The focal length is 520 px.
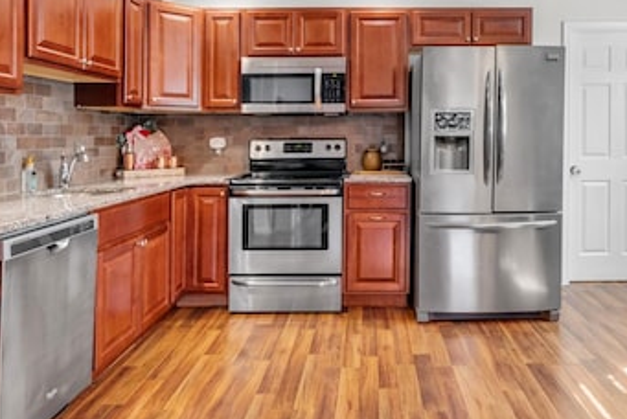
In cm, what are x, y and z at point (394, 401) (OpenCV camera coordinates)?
(38, 85, 246)

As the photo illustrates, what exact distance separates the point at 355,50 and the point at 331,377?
2.26m

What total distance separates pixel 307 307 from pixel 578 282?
222 centimetres

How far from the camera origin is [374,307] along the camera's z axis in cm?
374

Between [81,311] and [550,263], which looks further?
[550,263]

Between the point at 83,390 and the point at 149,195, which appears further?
the point at 149,195

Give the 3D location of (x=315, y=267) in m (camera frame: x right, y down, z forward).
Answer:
(0.03, 0.37, 3.61)

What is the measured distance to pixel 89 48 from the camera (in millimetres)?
2872

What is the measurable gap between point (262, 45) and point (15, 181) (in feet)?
6.01

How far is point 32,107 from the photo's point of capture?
3006 millimetres

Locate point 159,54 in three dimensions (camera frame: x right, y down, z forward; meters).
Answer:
(-1.06, -1.08, 3.55)

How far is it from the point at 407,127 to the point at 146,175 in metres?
1.97

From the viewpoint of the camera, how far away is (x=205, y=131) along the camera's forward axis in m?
4.23

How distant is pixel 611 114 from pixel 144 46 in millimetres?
3555

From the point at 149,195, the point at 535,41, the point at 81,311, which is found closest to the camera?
the point at 81,311

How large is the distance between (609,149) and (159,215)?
3.40 meters

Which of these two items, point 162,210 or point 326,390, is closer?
point 326,390

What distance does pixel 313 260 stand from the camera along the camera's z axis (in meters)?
3.61

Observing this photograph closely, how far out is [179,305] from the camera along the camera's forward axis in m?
3.85

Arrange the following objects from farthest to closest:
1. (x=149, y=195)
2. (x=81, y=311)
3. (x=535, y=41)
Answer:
(x=535, y=41) > (x=149, y=195) > (x=81, y=311)

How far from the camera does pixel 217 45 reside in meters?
3.82

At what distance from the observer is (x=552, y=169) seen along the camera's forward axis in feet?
10.8

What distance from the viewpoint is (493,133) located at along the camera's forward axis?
3.24 meters
